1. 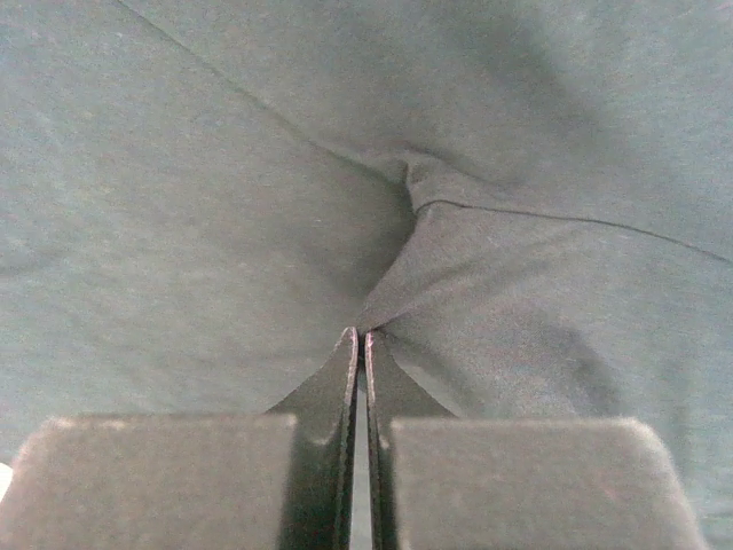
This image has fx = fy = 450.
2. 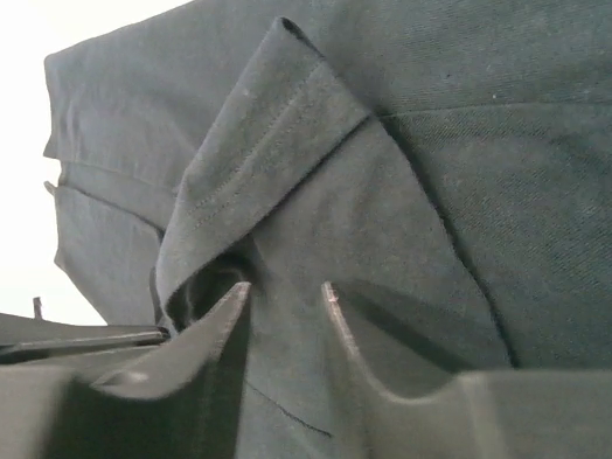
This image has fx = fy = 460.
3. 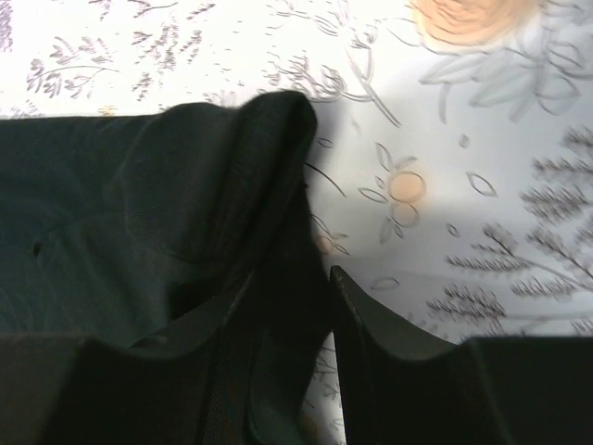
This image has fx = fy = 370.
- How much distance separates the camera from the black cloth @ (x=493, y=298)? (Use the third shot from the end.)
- About 16.9 centimetres from the camera.
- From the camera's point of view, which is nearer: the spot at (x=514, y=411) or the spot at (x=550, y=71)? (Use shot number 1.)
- The spot at (x=550, y=71) is closer to the camera.
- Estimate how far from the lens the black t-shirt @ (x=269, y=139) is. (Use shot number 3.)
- Roughly 12.9 centimetres from the viewpoint.
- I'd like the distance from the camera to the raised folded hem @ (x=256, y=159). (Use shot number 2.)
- 16.6 centimetres.
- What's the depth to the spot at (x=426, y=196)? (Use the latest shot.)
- It's roughly 12.5 centimetres from the lens.
